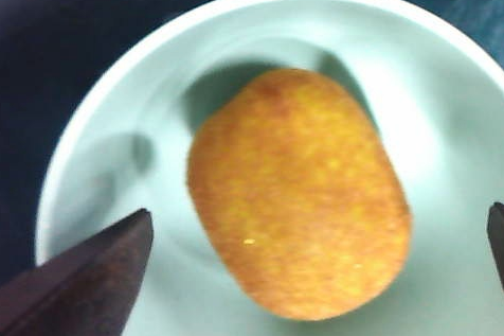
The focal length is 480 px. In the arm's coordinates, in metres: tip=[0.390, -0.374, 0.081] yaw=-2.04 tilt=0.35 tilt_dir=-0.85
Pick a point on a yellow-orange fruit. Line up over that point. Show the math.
Yellow-orange fruit: pixel (299, 192)
Where the gripper would land: (325, 217)
Offset right in the picture ≈ -0.007 m
Offset up in the picture ≈ 0.008 m
Picture right, in the arm's axes = (cos(yaw), sin(yaw)) = (cos(-2.04), sin(-2.04)) = (-0.452, -0.892)
Picture up, in the arm's axes = (-sin(yaw), cos(yaw)) = (0.892, -0.452)
Move = offset right × picture right + offset up × picture up = -0.007 × (-0.452, -0.892) + 0.008 × (0.892, -0.452) = (0.010, 0.003) m
Goal = tip + move = (0.390, -0.374) + (0.010, 0.003) = (0.400, -0.371) m
Length of the move = √(0.010² + 0.003²) = 0.010 m
Lined up before the move (within 0.02 m)? 0.010 < 0.02, so yes
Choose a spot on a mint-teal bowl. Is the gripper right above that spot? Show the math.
Mint-teal bowl: pixel (473, 115)
Where the gripper would land: (325, 217)
Offset right in the picture ≈ 0.043 m
Offset up in the picture ≈ 0.026 m
Picture right, in the arm's axes = (cos(yaw), sin(yaw)) = (cos(-2.04), sin(-2.04)) = (-0.452, -0.892)
Picture up, in the arm's axes = (-sin(yaw), cos(yaw)) = (0.892, -0.452)
Move = offset right × picture right + offset up × picture up = 0.043 × (-0.452, -0.892) + 0.026 × (0.892, -0.452) = (0.004, -0.050) m
Goal = tip + move = (0.390, -0.374) + (0.004, -0.050) = (0.394, -0.424) m
Length of the move = √(0.004² + (-0.050)²) = 0.050 m
Lined up (within 0.02 m)? 0.050 ≥ 0.02, so no
